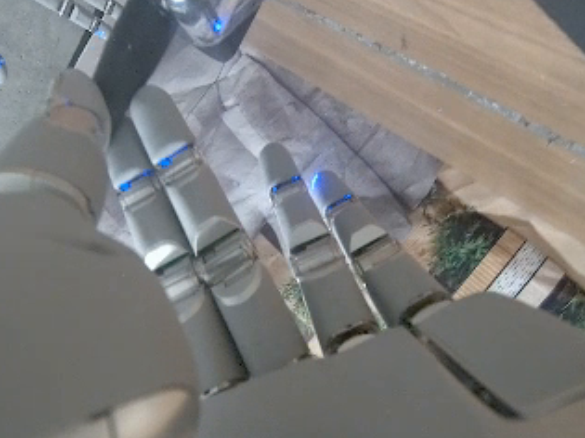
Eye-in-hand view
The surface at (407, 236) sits 60.6 cm from the camera.
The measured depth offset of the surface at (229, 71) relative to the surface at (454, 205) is 17.2 cm.
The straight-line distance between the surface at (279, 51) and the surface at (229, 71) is 15.9 cm.
